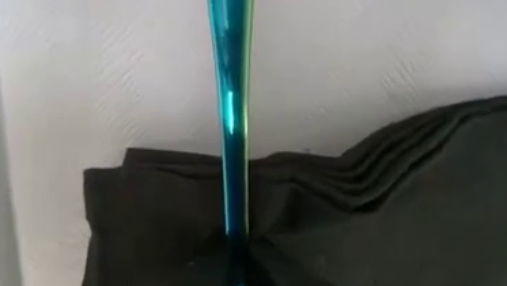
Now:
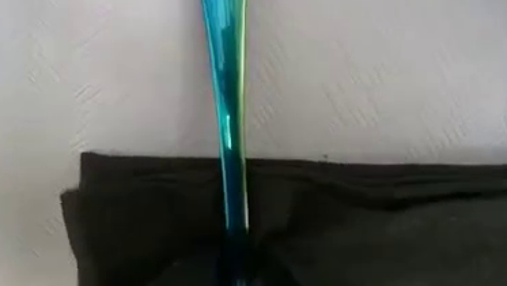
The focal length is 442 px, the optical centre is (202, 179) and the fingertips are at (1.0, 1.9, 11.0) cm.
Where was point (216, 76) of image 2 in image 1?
[217, 44]
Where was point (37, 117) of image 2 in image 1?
[72, 108]
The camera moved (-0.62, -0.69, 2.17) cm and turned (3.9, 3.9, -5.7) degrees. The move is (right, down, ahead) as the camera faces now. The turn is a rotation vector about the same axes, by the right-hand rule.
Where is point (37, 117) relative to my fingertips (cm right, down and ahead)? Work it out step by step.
Match in image 1: (72, 108)
Lens distortion: too large to triangulate
Estimated depth ≈ 11.0 cm
Right of the camera = (x - centre x) · depth / focal length = (37 - 202) · 11.0 / 442 = -4.1 cm
Down from the camera = (y - centre y) · depth / focal length = (117 - 179) · 11.0 / 442 = -1.5 cm
Offset = (right, down, depth) - fingertips = (-4.1, -1.5, 11.0) - (1.0, 1.9, 11.0) = (-5.1, -3.4, 0.0) cm
Is that point where the fingertips would close? no
